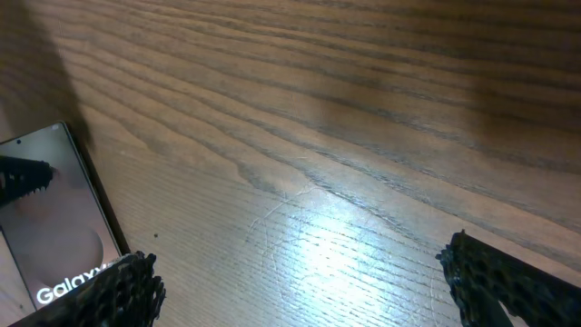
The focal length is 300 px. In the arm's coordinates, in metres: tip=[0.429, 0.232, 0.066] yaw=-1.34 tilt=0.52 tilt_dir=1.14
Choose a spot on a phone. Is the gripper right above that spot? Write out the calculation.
Phone: pixel (50, 218)
Where the gripper would land: (343, 212)
Offset right in the picture ≈ -0.232 m
Offset up in the picture ≈ -0.029 m
Picture right, in the arm's axes = (cos(yaw), sin(yaw)) = (cos(-1.34), sin(-1.34)) = (0.229, -0.973)
Picture up, in the arm's axes = (-sin(yaw), cos(yaw)) = (0.973, 0.229)
Move = offset right × picture right + offset up × picture up = -0.232 × (0.229, -0.973) + (-0.029) × (0.973, 0.229) = (-0.081, 0.219) m
Goal = tip + move = (0.429, 0.232) + (-0.081, 0.219) = (0.348, 0.451) m
Length of the move = √((-0.081)² + 0.219²) = 0.233 m
Lined up (within 0.02 m)? 0.233 ≥ 0.02, so no
